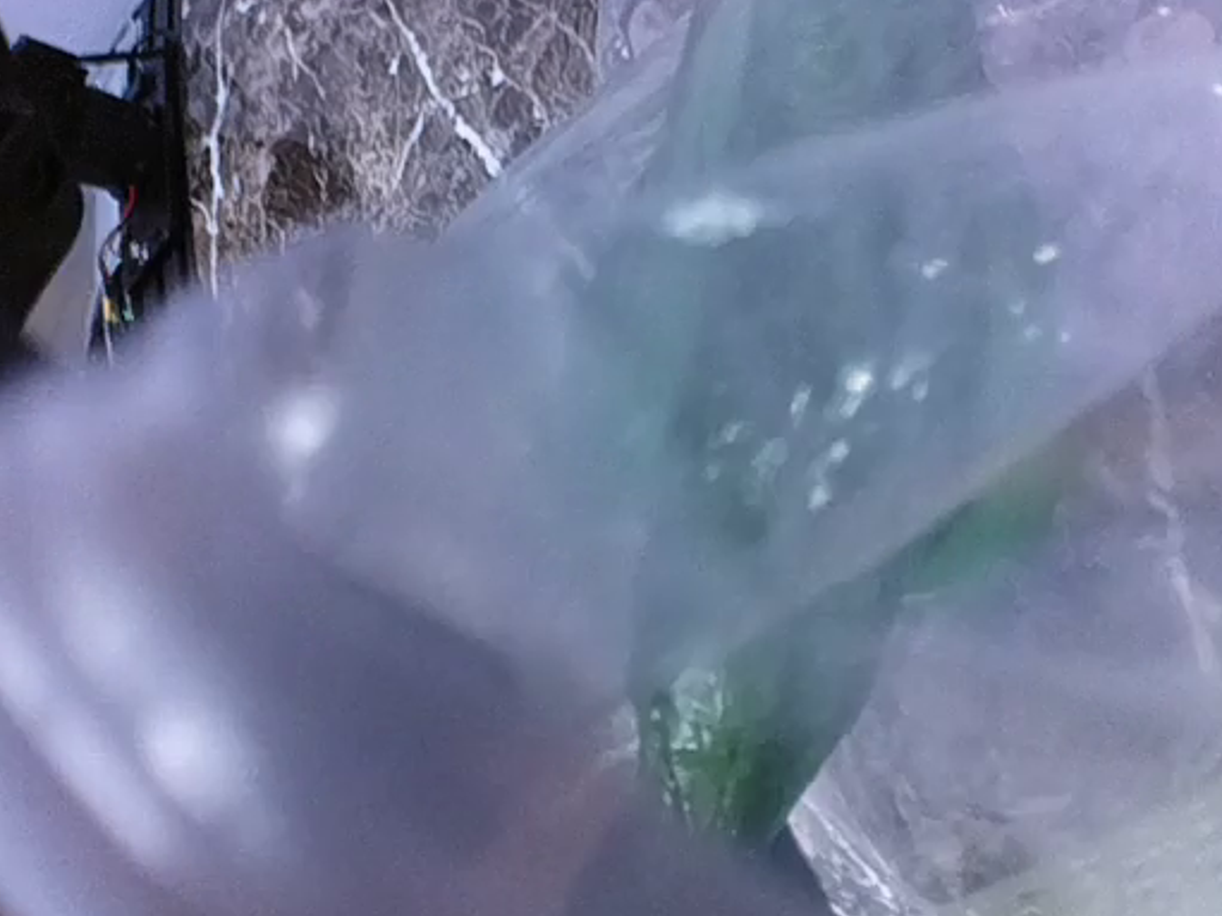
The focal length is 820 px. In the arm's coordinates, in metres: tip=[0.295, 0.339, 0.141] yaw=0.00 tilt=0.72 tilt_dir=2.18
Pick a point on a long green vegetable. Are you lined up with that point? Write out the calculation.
Long green vegetable: pixel (766, 453)
Going straight down, the gripper lands at: (913, 676)
Error right in the image ≈ -0.040 m
Error up in the image ≈ 0.061 m
Image right, in the arm's axes = (cos(yaw), sin(yaw)) = (cos(0.00), sin(0.00)) = (1.000, 0.000)
Image up, in the arm's axes = (-sin(yaw), cos(yaw)) = (0.000, 1.000)
Move = error right × image right + error up × image up = -0.040 × (1.000, 0.000) + 0.061 × (0.000, 1.000) = (-0.040, 0.061) m
Target = tip + move = (0.295, 0.339) + (-0.040, 0.061) = (0.255, 0.400) m
Length of the move = √((-0.040)² + 0.061²) = 0.073 m
Lined up (within 0.02 m)? 0.073 ≥ 0.02, so no
